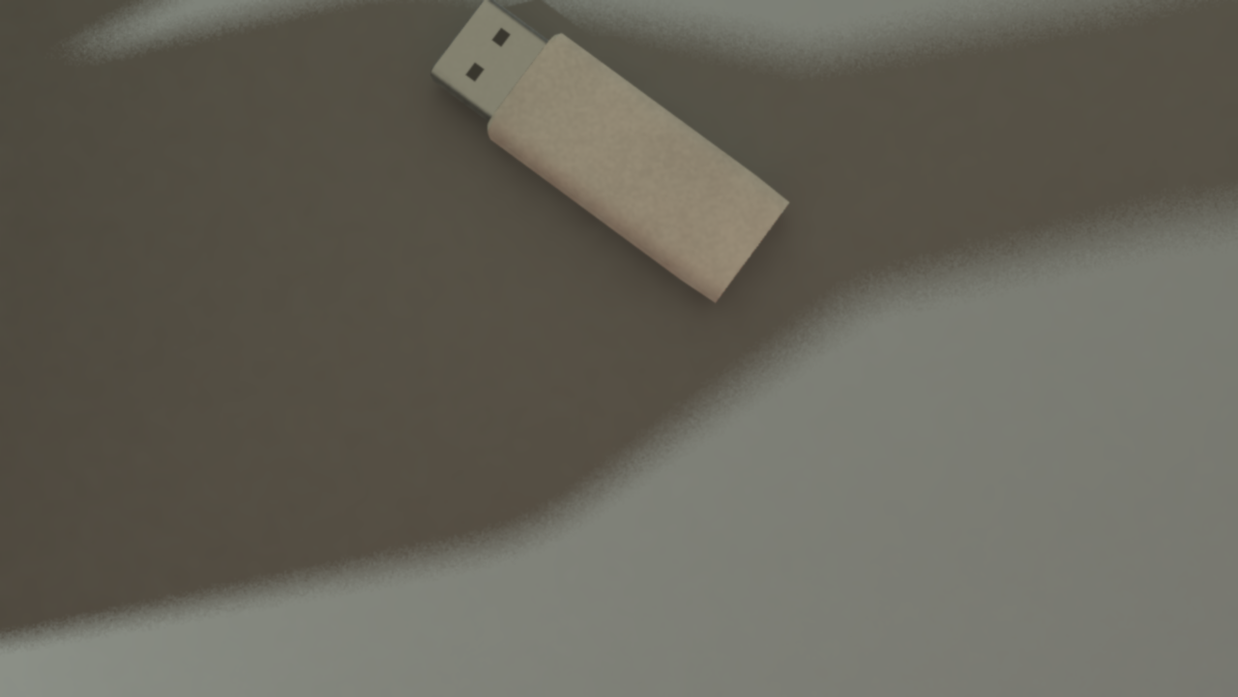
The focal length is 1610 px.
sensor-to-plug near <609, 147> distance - 9.0 inches
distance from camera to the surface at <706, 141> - 9.1 inches
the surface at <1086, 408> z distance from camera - 9.3 inches
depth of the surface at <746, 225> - 9.0 inches
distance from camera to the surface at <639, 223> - 9.0 inches
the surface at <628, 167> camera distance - 9.0 inches
